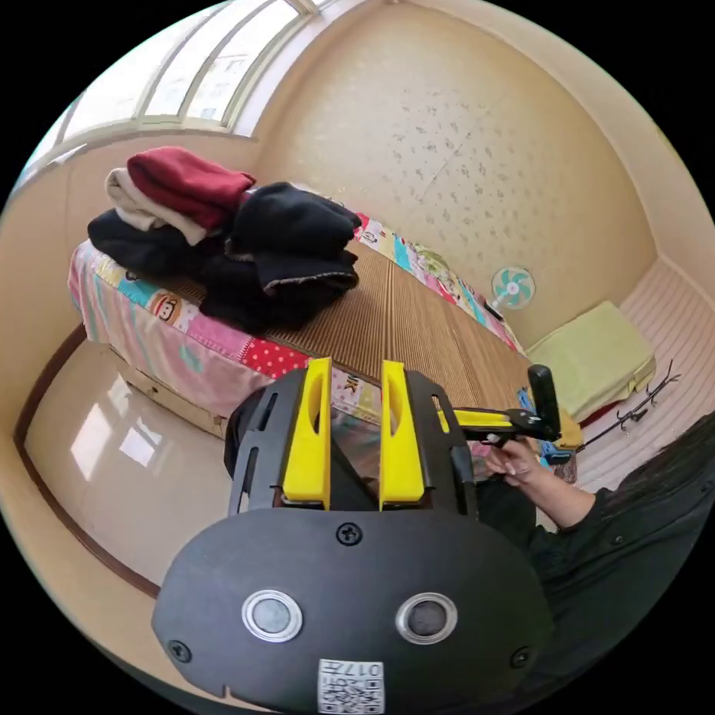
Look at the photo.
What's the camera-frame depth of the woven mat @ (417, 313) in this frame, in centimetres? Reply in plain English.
In this image, the depth of the woven mat @ (417, 313) is roughly 87.6cm.
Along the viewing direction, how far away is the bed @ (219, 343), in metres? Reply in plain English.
The distance between the lens and the bed @ (219, 343) is 0.356m.
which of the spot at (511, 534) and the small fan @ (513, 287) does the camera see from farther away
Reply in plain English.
Of the spot at (511, 534) and the small fan @ (513, 287), the one with the larger depth is the small fan @ (513, 287).
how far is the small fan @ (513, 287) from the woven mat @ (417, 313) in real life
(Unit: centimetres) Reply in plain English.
The distance separating the woven mat @ (417, 313) and the small fan @ (513, 287) is roughly 140.4cm.
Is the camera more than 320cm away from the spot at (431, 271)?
No.
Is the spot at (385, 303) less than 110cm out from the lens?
Yes.
